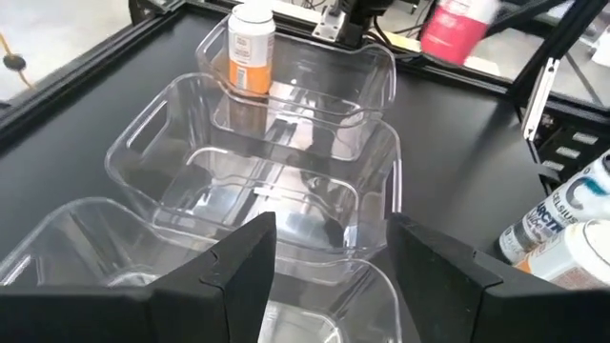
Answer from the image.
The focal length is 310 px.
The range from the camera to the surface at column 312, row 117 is 49.0 cm.
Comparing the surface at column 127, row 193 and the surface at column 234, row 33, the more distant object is the surface at column 234, row 33.
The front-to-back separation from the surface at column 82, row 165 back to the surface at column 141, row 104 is 8.2 cm.
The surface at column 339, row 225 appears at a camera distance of 37.1 cm.
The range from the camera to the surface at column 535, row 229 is 34.2 cm.
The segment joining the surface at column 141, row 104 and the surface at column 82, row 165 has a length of 12.6 cm.
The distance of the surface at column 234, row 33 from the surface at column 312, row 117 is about 16.4 cm.
